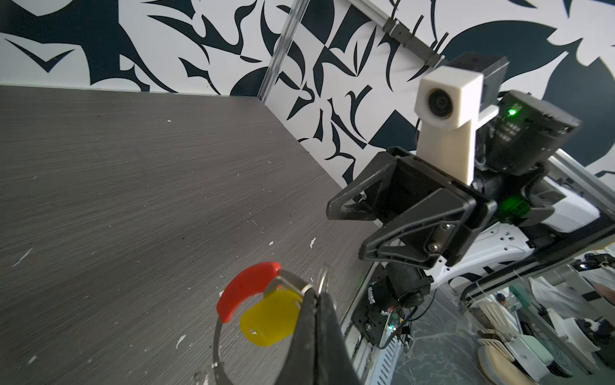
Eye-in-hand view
(1) How far away from the viewer does the point at (214, 254) sit? Roughly is fine.
Solution: about 39 cm
(2) How far away from the viewer does the point at (405, 105) sit? Roughly is fine.
Solution: about 67 cm
(3) How far away from the viewer does the point at (272, 274) sit? Roughly is fine.
Solution: about 13 cm
